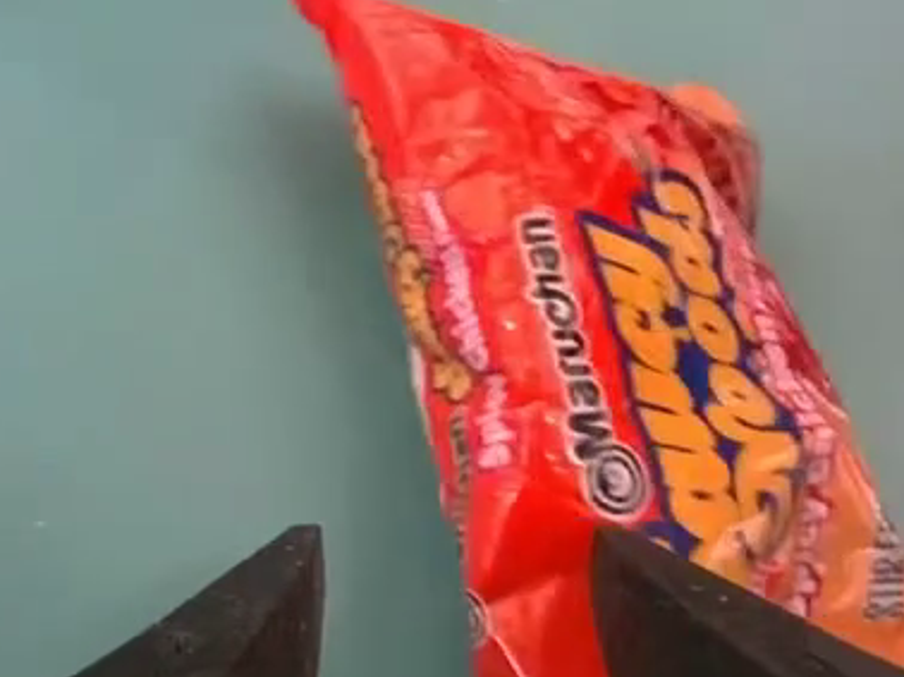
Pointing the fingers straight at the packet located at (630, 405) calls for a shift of 27 mm right and 17 mm up.
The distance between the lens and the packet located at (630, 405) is 121 mm.
